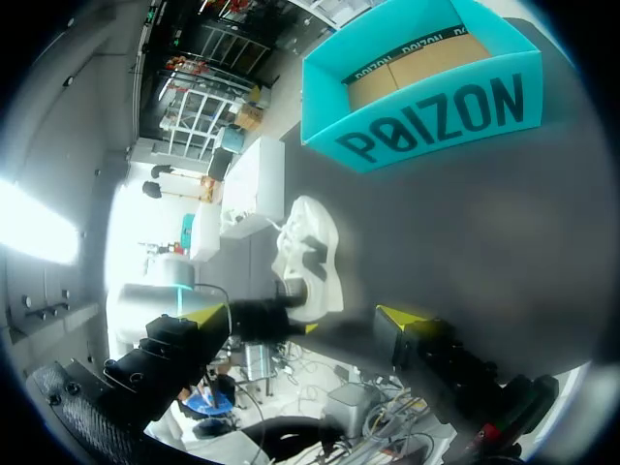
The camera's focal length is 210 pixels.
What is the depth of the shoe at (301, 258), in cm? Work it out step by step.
Real span ≈ 12.8 cm
Endpoints: (274, 261), (334, 256)
Span in the image = √((334 − 274)² + (261 − 256)²) = 60 px
Depth = focal length × real span ÷ span in the image = 210 × 12.8 ÷ 60 = 44.8 cm
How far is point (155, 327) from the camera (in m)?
0.065
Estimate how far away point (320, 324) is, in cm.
45.7
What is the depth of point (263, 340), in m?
0.313
